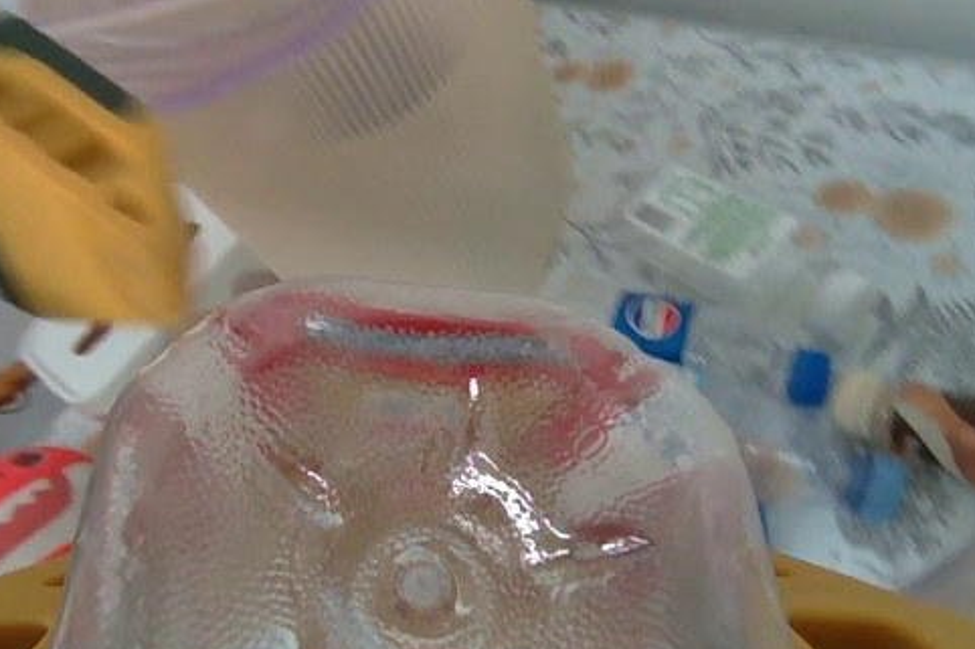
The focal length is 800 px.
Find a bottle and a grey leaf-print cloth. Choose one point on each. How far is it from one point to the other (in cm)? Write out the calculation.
Bottle: at (717, 245), depth ≈ 47.2 cm
Grey leaf-print cloth: at (911, 162), depth ≈ 50.0 cm
Difference in the image plane ≈ 14.5 cm
Depth difference = 50.0 - 47.2 = 2.8 cm
Distance = sqrt(difference in the image plane^2 + depth difference^2) = sqrt(14.5^2 + 2.8^2) = 14.8 cm
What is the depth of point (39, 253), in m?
0.155
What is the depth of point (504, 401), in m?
0.069
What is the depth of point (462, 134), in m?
0.436
